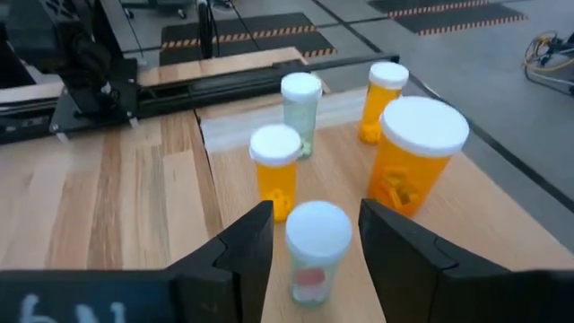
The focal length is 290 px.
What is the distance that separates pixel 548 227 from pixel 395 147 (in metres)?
1.619

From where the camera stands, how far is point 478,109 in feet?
6.318

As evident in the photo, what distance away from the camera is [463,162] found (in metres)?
0.228

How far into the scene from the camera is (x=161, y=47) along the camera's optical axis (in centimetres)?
239.7

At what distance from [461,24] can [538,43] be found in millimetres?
738

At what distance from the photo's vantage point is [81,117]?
0.458 metres

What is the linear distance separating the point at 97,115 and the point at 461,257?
21.25 inches

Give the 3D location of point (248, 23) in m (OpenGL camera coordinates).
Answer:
(-0.416, 1.362, -2.838)

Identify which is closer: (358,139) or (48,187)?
(358,139)

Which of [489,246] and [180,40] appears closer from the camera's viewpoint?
[489,246]

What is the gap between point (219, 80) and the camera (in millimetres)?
555

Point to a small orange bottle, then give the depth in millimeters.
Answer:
(275, 175), 156 millimeters

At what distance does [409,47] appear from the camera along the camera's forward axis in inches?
100.77

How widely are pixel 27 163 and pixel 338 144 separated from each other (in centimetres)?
46.5

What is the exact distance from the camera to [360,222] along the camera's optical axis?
4.20 inches

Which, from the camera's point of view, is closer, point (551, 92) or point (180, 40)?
point (551, 92)

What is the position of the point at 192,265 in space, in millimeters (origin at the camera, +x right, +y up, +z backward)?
(-21, -21, -60)

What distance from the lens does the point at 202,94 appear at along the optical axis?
0.525m

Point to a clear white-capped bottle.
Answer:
(316, 251)
